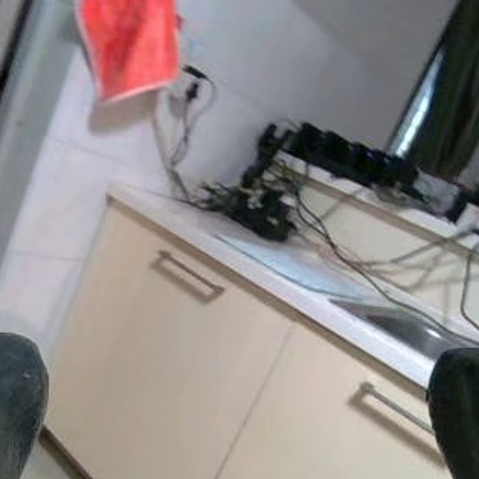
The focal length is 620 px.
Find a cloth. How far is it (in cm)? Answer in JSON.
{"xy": [125, 17], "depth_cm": 117.0}
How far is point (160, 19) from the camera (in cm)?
116.9
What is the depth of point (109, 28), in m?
1.181
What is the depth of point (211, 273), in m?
1.262
